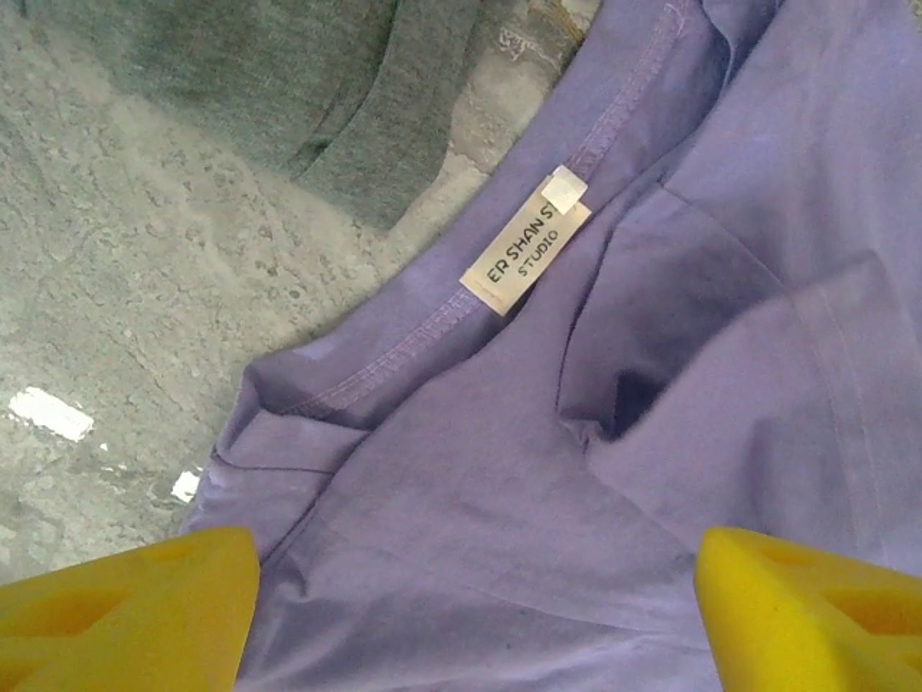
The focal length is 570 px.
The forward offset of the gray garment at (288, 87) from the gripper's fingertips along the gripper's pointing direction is 0.052 meters.
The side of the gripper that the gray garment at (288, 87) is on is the left.
